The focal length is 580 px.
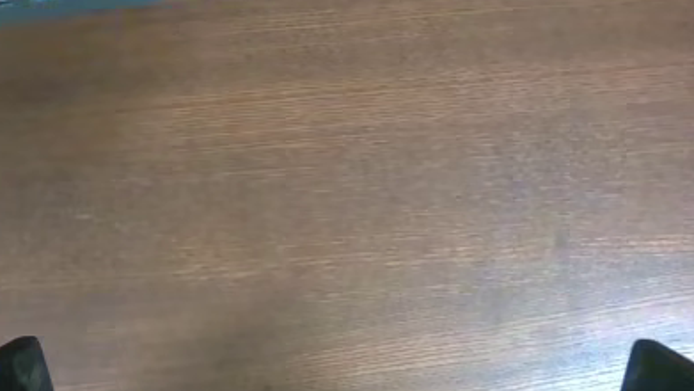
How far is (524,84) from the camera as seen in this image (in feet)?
1.176

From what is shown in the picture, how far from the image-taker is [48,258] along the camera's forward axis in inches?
13.57

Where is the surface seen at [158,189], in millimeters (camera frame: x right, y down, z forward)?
(-115, -4, 350)

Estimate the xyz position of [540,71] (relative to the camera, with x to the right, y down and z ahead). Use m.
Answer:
(0.121, -0.078, 0.359)

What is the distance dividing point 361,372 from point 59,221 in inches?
7.94

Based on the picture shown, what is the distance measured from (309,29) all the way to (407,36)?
6.2cm

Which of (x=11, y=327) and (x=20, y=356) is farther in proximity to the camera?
(x=11, y=327)

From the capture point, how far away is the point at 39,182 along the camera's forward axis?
13.78 inches

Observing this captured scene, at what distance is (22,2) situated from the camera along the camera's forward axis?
329 millimetres

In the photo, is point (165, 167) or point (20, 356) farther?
point (165, 167)

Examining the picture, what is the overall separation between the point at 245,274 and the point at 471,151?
0.155 metres

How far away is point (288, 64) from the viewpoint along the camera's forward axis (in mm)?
359

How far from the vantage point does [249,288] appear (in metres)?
0.343

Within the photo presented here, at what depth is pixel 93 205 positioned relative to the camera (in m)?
0.349

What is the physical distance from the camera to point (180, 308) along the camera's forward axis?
341mm

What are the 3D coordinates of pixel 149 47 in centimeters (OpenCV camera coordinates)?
(-12.6, -9.5, 36.0)

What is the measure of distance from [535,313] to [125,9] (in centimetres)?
31.6

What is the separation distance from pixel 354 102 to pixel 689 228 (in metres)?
0.215

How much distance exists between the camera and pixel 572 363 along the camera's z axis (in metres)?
0.338

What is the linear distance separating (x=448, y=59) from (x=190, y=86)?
0.163 meters
